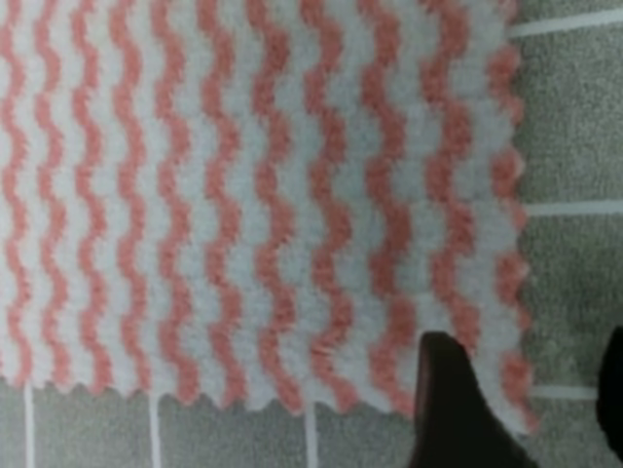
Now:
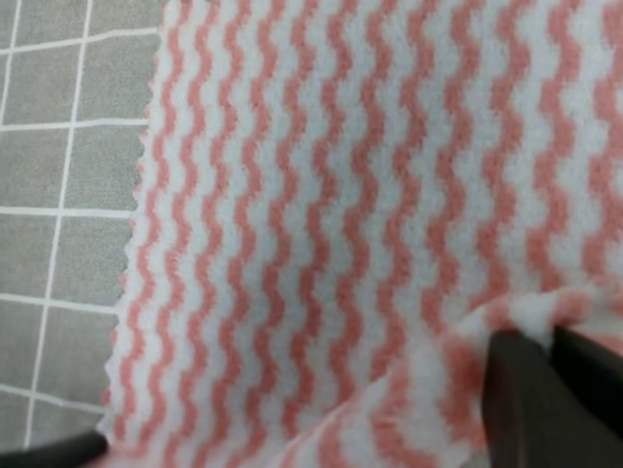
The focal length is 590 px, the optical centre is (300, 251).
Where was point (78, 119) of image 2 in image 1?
out of view
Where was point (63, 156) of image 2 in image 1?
out of view
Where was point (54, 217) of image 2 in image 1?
out of view
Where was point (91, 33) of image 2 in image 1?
out of view
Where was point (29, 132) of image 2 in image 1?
out of view
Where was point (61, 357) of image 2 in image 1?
out of view
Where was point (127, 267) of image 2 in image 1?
out of view
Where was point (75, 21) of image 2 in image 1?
out of view
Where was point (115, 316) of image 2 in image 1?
out of view
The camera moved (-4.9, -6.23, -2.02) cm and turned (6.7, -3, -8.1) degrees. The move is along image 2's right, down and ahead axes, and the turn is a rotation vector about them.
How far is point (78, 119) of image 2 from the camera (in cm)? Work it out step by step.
Match in image 1: out of view, so can't triangulate
Depth by eye ≈ 25.8 cm
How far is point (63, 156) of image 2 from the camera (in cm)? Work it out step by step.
Match in image 1: out of view, so can't triangulate
Depth by eye ≈ 25.9 cm
